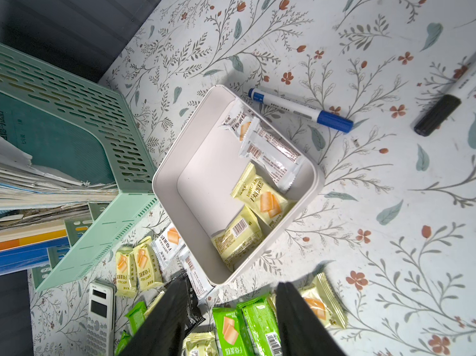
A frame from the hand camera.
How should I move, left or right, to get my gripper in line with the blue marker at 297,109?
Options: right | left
right
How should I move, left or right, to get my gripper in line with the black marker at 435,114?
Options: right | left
right
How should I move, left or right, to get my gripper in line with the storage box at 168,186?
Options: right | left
left
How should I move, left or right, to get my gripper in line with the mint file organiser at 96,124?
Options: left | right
left
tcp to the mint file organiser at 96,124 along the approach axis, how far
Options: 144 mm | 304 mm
304 mm
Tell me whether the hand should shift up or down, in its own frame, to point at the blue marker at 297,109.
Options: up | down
up
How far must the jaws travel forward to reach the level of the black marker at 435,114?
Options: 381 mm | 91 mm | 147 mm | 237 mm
147 mm
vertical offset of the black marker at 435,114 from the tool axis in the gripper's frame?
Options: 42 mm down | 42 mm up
42 mm up
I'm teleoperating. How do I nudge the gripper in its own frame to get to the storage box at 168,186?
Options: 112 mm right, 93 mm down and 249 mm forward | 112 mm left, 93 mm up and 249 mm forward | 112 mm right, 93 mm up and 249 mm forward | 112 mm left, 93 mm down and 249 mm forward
112 mm left, 93 mm down and 249 mm forward
